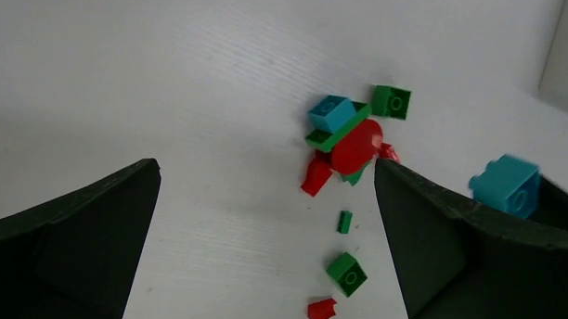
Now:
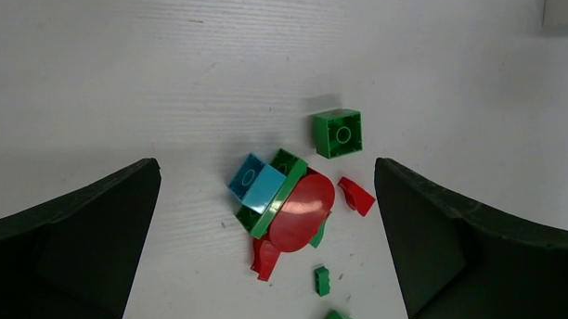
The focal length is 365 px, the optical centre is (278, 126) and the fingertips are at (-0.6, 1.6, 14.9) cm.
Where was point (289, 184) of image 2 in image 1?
[356, 119]
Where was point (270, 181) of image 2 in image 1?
[345, 111]
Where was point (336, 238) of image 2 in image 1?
[365, 191]
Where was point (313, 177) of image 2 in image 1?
[371, 123]
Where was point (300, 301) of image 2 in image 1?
[324, 232]
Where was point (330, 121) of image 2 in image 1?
[392, 88]
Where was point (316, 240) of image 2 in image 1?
[355, 179]
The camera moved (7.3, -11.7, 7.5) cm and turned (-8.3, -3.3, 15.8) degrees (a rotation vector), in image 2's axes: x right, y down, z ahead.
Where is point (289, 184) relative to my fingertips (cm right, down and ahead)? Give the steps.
Same point in image 1: (356, 119)
Lens distortion: small
Corrected for the turn = (356, 119) rotated by (8.3, 3.3, -15.8) degrees = (367, 41)
Shift in y = 41 − 184 = -143 px
Pixels from centre = 41 − 126 = -85 px
Depth = (focal length × move down − pixels from centre × move ahead) / shift = (365 × (-11.7) − (-85) × 7.5) / (-143) = (-4270.5 − (-637.5)) / (-143) = -3633 / (-143) = 25.4 cm
Right of the camera = (x − centre x) × depth / focal length = (289 − 278) × 25.4 / 365 = 0.8 cm
Down from the camera = (y − centre y) × depth / focal length = (184 − 126) × 25.4 / 365 = 4.0 cm
From the fingertips = (right, down, depth) − fingertips = (0.8, 4.0, 25.4) − (-0.6, 1.6, 14.9) = (1.4, 2.4, 10.5) cm
If I closed now, would that point be between the fingertips? no
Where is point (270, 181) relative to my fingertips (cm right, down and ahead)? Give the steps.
Same point in image 1: (345, 111)
Lens distortion: small
Corrected for the turn = (345, 111) rotated by (8.3, 3.3, -15.8) degrees = (354, 36)
Shift in y = 36 − 181 = -145 px
Pixels from centre = 36 − 126 = -90 px
Depth = (focal length × move down − pixels from centre × move ahead) / shift = (365 × (-11.7) − (-90) × 7.5) / (-145) = (-4270.5 − (-675)) / (-145) = -3595.5 / (-145) = 24.8 cm
Right of the camera = (x − centre x) × depth / focal length = (270 − 278) × 24.8 / 365 = -0.5 cm
Down from the camera = (y − centre y) × depth / focal length = (181 − 126) × 24.8 / 365 = 3.7 cm
From the fingertips = (right, down, depth) − fingertips = (-0.5, 3.7, 24.8) − (-0.6, 1.6, 14.9) = (0.1, 2.1, 9.9) cm
If I closed now, would that point be between the fingertips? no
